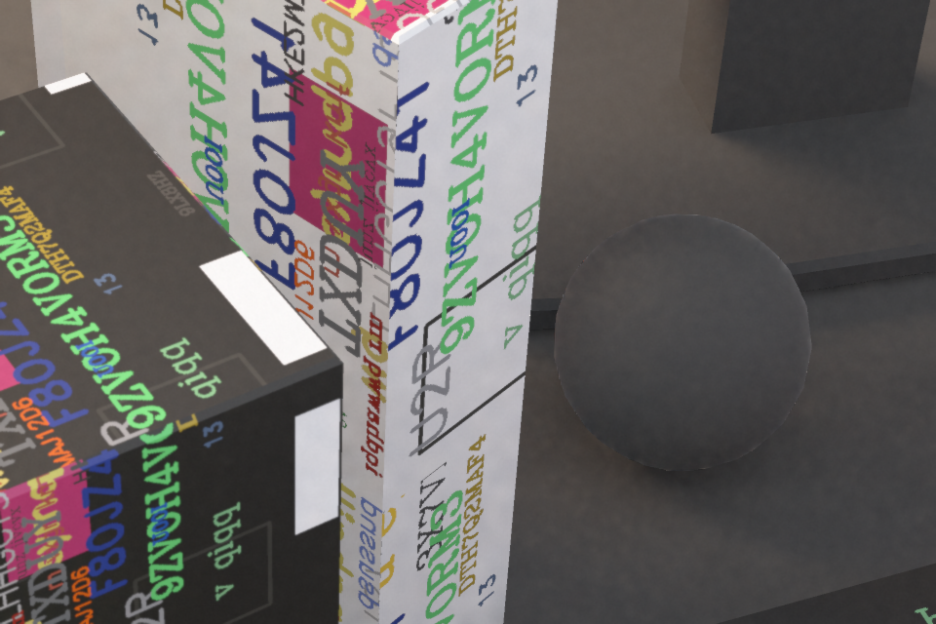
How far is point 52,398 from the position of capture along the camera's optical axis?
29.1 centimetres

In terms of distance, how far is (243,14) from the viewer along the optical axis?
1.298 ft

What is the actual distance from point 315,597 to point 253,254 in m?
0.115

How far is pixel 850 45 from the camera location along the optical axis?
61.9cm

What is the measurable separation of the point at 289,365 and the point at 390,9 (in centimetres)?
9.7

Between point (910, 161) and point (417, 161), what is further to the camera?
point (910, 161)

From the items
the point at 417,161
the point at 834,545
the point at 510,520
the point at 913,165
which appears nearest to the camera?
the point at 417,161

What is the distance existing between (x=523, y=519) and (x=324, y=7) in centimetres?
18.4

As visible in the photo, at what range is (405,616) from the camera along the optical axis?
1.540 ft

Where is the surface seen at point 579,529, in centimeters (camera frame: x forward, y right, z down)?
(53.4, 2.4, 4.8)

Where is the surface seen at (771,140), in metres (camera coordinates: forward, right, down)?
(0.625, 0.078, -0.044)

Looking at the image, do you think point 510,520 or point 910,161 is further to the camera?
point 910,161

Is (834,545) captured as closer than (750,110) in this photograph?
Yes

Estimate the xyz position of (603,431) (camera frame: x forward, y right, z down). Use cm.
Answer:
(52.9, 2.9, 2.6)

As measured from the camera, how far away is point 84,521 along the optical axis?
289 millimetres

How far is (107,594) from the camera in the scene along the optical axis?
30.0 centimetres

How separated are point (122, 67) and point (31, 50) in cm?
23.6

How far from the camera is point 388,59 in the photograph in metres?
0.376

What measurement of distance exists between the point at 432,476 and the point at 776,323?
0.103 metres

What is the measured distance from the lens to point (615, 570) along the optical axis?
0.525 m

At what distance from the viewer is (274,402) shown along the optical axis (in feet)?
0.972

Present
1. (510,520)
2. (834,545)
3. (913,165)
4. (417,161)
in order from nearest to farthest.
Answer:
(417,161)
(510,520)
(834,545)
(913,165)

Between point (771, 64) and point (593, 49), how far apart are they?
2.22 inches
